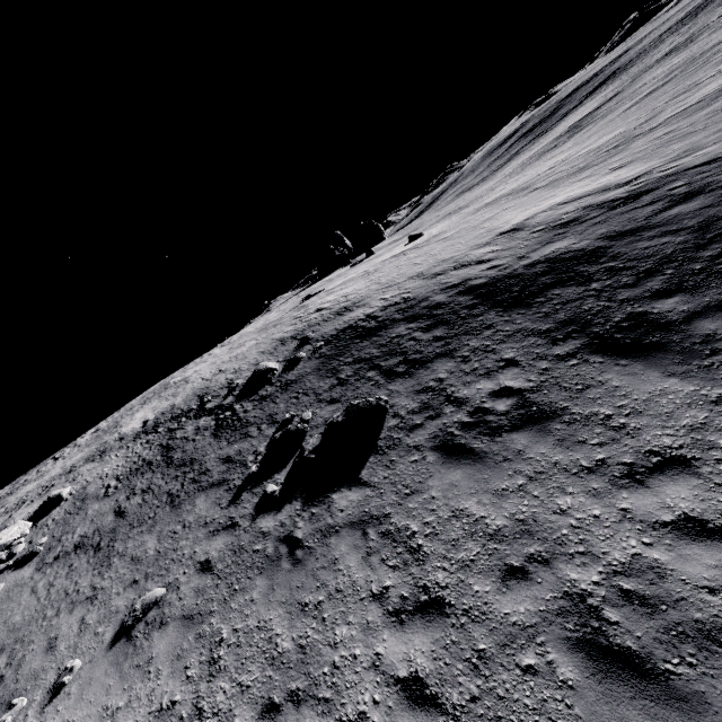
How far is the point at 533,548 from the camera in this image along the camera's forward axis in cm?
538

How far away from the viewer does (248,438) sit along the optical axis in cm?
1306

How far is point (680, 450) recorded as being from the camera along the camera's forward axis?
17.7 feet

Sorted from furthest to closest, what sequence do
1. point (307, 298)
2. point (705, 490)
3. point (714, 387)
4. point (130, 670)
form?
point (307, 298) → point (130, 670) → point (714, 387) → point (705, 490)

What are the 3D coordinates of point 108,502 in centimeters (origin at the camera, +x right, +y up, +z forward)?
(-964, -541, 1380)

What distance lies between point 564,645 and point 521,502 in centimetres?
205

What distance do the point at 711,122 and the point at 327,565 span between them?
2183 cm

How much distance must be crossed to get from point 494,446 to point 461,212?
37805 millimetres

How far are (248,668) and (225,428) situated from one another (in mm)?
9710

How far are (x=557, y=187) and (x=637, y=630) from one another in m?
22.2

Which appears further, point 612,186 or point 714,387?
point 612,186

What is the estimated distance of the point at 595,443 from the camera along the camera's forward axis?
20.5 feet

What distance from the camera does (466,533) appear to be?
615 cm

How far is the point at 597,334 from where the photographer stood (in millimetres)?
8406

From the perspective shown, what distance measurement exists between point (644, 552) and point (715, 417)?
8.38 ft

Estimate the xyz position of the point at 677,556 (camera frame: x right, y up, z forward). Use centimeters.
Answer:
(388, -240, 443)

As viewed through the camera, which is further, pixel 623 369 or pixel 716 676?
pixel 623 369

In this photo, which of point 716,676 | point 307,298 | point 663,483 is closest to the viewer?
point 716,676

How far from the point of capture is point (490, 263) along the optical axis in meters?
15.2

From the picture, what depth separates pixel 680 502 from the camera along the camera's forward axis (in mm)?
4867

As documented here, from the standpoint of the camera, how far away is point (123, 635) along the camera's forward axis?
7.96 meters

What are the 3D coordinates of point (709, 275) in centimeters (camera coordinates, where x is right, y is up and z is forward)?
(760, 186, 788)
